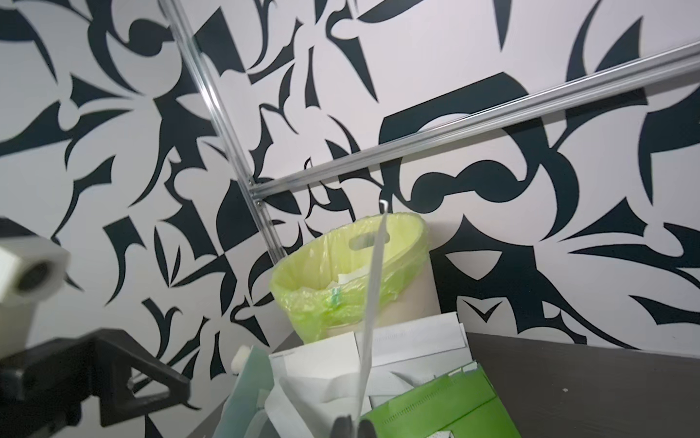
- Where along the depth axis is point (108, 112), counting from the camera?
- Its depth is about 75 cm.
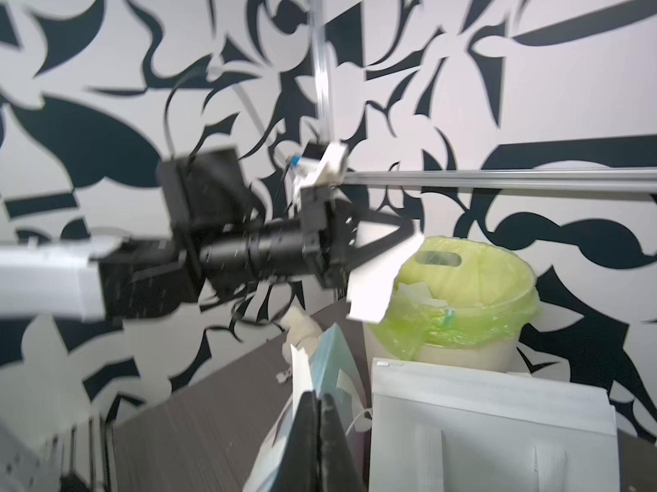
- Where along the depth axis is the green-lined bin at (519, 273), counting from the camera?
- Its depth is about 43 cm.
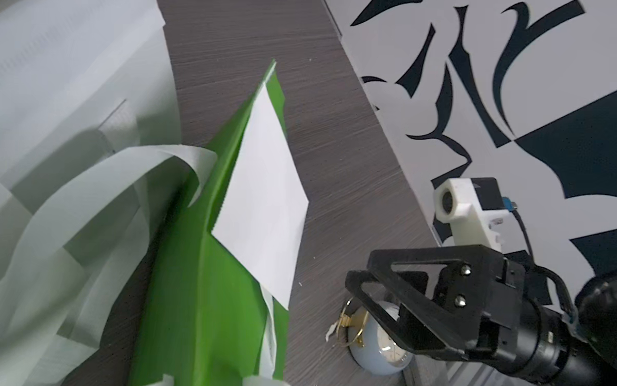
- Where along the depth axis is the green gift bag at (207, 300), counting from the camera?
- Its depth is about 15 cm.
